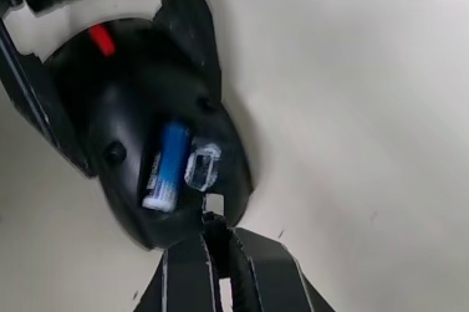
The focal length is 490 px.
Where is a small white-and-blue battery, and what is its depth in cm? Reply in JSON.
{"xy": [166, 165], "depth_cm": 18.1}
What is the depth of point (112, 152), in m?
0.187
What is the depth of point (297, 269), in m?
0.076
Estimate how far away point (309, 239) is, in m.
0.194
